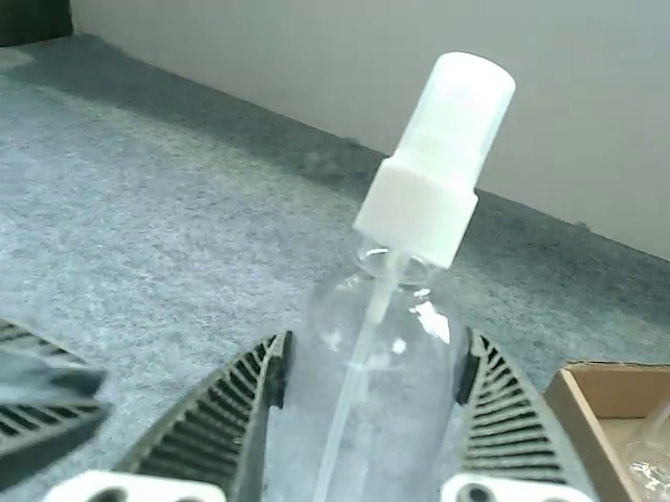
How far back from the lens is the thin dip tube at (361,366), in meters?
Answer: 0.12 m
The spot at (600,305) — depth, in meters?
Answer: 0.34 m
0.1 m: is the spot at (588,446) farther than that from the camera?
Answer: yes
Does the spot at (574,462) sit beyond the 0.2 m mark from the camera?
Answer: no
